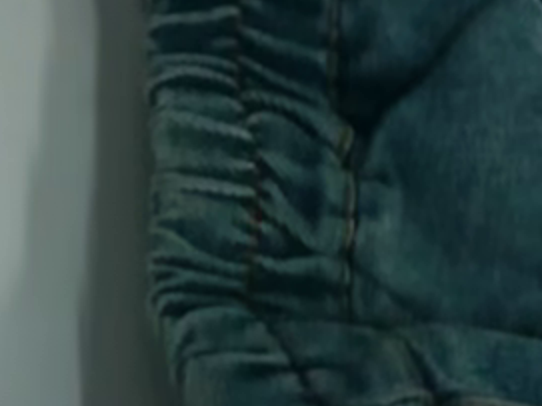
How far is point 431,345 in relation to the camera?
0.219m

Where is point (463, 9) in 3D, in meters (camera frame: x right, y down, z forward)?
(0.036, -0.037, 0.244)

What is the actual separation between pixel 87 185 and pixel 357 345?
0.054 meters

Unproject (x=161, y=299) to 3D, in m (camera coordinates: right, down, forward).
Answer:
(-0.018, 0.016, 0.201)

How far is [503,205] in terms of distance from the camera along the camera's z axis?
0.782 ft

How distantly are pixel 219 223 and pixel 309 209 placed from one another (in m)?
0.019

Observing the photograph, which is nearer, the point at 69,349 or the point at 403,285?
the point at 69,349

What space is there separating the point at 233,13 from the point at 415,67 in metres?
0.037

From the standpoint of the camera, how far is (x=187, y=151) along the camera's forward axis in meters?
0.209

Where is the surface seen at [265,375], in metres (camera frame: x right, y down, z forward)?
(-0.001, 0.028, 0.201)

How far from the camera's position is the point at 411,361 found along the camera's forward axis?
214mm

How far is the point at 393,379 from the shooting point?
0.688ft

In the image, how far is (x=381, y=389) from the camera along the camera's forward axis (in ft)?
0.681

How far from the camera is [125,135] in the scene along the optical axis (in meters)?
0.217

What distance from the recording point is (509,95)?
0.239 meters

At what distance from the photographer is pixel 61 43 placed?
0.213 meters

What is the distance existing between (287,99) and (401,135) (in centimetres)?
2.3

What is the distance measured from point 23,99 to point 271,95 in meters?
0.045
